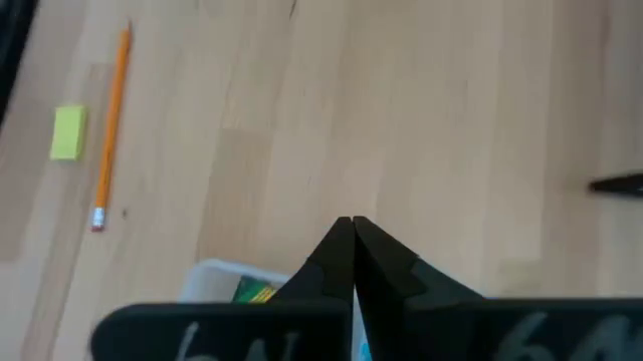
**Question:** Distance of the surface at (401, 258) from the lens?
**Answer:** 3.0 inches

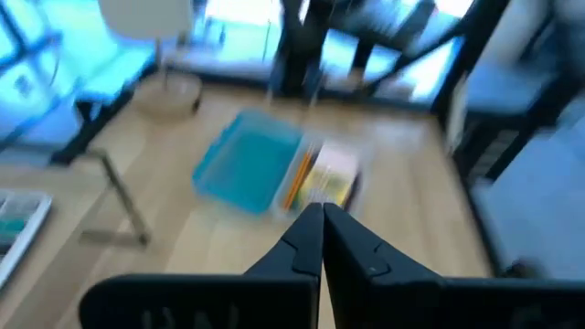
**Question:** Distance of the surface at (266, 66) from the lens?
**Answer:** 30.9 inches

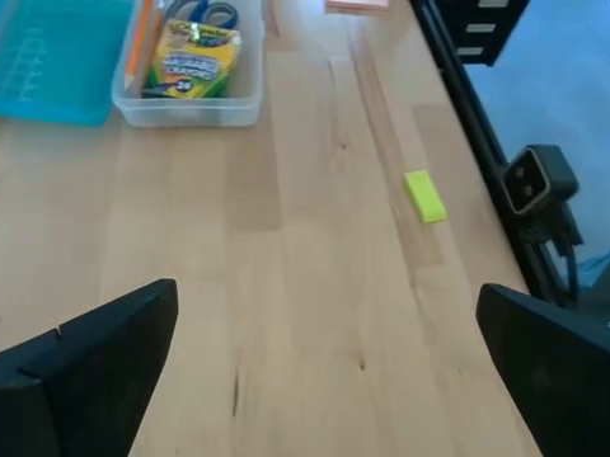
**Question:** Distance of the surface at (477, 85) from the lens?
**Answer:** 66.4 inches

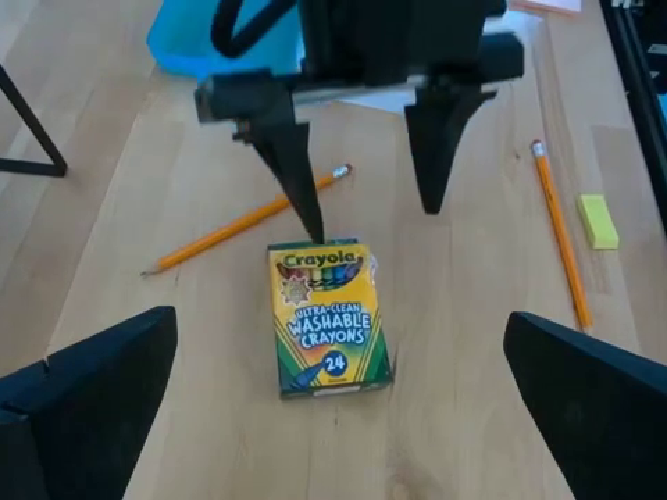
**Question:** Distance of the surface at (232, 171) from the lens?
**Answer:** 14.8 inches

